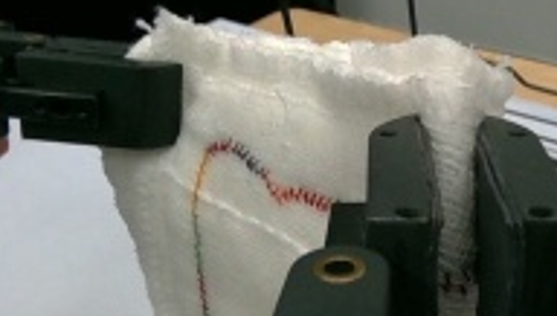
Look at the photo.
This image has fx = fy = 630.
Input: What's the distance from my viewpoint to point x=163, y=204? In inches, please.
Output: 7.3 in
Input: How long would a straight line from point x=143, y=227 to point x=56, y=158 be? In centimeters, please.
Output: 36.8 cm
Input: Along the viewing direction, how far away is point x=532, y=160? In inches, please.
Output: 3.4 in
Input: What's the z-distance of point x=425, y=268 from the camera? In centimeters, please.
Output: 7.6 cm
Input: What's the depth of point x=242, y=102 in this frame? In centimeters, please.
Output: 16.5 cm
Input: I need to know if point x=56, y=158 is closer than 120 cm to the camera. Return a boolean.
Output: true
